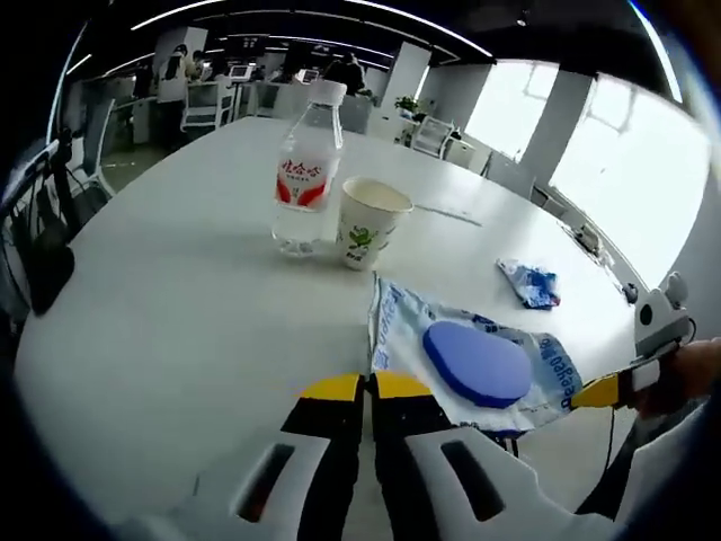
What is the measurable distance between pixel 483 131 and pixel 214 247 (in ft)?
14.400

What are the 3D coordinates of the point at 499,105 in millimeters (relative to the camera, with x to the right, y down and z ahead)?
(2199, -2698, 2817)

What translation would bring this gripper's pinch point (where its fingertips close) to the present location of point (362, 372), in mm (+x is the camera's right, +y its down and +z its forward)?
(-2, 32, 51)

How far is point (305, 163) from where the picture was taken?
6.99 inches

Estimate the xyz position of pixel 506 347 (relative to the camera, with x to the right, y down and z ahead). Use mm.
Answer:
(114, 65, 163)

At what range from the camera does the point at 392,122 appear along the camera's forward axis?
106.80 inches

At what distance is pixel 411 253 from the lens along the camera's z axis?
0.320 metres

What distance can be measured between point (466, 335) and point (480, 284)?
7.03 inches

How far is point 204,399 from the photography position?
0.384 ft

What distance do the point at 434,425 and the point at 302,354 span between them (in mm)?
133

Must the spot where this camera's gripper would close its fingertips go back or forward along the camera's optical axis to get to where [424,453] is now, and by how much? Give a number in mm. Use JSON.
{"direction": "back", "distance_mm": 76}

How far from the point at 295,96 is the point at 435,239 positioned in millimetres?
912

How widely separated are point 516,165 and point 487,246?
130.8 cm

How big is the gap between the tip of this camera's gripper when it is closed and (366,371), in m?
0.061

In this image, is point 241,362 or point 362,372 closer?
point 241,362

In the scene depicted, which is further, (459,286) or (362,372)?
(459,286)

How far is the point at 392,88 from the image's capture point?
437.4 centimetres

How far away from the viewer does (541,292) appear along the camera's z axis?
342 millimetres

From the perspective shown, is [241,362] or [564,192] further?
[564,192]

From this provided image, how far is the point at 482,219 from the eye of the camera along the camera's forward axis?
527 mm

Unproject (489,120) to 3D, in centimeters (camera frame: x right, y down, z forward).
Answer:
(207.4, -250.7, 308.3)

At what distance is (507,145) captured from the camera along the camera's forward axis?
9.058ft

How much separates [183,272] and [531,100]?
4.041 metres

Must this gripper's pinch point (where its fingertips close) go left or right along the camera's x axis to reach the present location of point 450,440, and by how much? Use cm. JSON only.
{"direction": "right", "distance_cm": 2.7}

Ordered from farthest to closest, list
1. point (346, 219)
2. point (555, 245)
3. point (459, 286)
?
point (555, 245)
point (459, 286)
point (346, 219)

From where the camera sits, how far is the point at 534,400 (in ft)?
0.450

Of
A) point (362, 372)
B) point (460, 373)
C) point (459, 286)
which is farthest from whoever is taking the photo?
point (459, 286)
